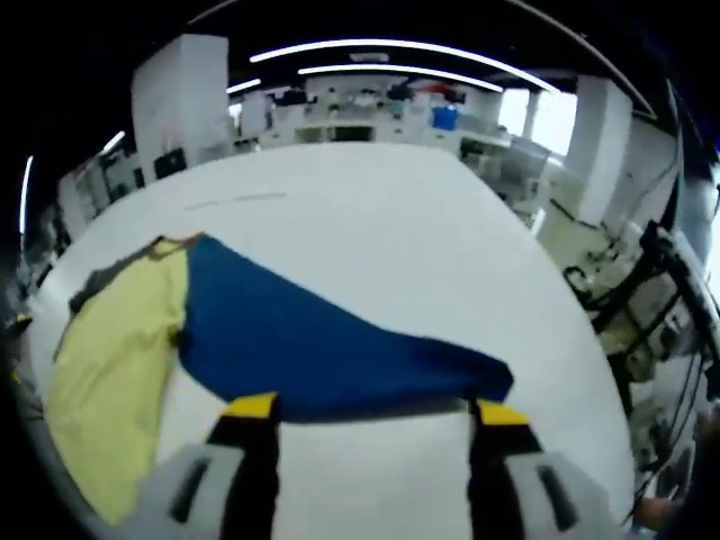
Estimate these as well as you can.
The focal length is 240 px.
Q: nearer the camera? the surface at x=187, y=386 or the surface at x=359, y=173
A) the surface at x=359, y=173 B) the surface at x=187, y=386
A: B
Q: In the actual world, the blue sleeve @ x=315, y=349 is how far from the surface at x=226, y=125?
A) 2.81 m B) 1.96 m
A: A
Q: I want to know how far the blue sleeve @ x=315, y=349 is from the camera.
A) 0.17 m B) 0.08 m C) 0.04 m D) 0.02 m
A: A
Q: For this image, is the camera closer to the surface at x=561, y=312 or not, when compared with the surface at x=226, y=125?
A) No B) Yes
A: B
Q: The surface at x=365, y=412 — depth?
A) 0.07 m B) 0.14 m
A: B
